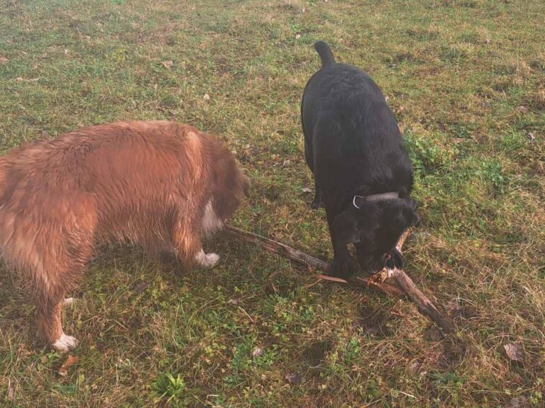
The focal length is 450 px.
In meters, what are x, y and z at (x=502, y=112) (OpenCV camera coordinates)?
(2.83, -1.12, 5.64)

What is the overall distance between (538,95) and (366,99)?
345cm

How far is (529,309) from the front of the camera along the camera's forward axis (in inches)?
124

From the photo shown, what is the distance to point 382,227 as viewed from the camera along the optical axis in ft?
9.91

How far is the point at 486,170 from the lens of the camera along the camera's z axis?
15.2ft

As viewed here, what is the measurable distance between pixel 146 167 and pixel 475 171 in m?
3.32

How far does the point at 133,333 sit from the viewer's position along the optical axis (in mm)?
3200

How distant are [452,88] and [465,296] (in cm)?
401

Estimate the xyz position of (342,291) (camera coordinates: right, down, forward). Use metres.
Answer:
(0.53, 0.67, 3.43)

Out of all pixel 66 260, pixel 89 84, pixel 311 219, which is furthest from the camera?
pixel 89 84

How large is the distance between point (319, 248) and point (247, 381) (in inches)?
54.6

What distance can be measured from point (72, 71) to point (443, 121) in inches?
227

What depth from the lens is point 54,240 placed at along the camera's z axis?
2.62 meters

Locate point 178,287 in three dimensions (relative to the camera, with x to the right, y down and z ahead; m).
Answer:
(-0.76, 0.67, 3.59)

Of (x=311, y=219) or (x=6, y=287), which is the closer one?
(x=6, y=287)

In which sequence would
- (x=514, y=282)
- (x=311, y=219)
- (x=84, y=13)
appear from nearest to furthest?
(x=514, y=282)
(x=311, y=219)
(x=84, y=13)

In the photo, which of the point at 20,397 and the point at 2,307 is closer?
the point at 20,397

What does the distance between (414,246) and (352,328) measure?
3.27ft

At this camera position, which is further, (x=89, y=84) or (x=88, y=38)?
(x=88, y=38)

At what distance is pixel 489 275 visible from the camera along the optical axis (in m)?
3.45

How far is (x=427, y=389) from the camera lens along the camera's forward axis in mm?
2779

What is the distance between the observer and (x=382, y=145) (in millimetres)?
3302

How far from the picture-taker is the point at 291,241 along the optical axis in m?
3.99
